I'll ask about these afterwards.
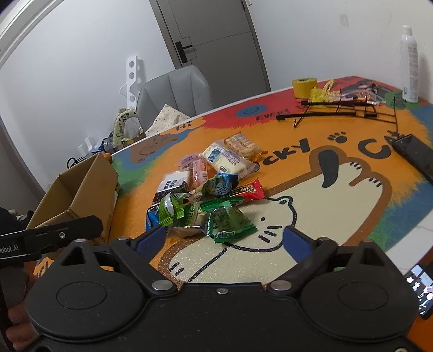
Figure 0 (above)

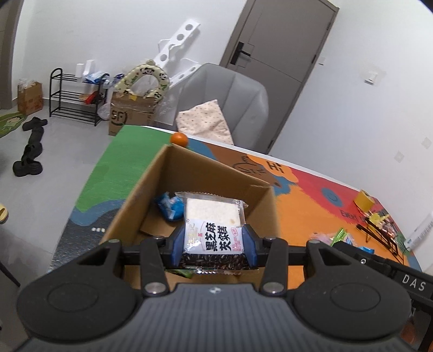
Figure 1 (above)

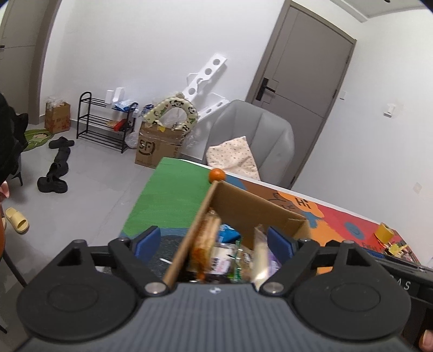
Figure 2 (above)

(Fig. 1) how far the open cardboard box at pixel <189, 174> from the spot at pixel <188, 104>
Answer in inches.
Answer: 31.3 in
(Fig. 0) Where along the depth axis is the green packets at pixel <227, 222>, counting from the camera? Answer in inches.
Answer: 9.2 in
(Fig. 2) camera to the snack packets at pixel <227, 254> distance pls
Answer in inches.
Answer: 9.8 in
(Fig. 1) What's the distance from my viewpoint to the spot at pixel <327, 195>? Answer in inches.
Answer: 22.5 in
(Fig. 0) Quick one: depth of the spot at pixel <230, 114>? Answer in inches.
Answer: 23.4 in
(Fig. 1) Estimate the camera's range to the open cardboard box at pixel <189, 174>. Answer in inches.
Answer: 10.9 in
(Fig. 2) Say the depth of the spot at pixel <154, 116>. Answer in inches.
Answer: 61.0 in
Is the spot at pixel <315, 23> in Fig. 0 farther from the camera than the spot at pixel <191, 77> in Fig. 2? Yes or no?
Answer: No
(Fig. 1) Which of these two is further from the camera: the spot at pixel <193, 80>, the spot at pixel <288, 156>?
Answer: The spot at pixel <288, 156>
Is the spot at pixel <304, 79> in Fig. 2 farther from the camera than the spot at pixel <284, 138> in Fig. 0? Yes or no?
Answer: Yes
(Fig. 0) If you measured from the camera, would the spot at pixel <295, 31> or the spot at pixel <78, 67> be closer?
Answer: The spot at pixel <295, 31>
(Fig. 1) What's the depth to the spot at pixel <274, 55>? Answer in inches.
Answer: 63.3 in
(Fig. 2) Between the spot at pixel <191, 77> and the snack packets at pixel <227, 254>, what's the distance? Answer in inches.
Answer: 68.7 in
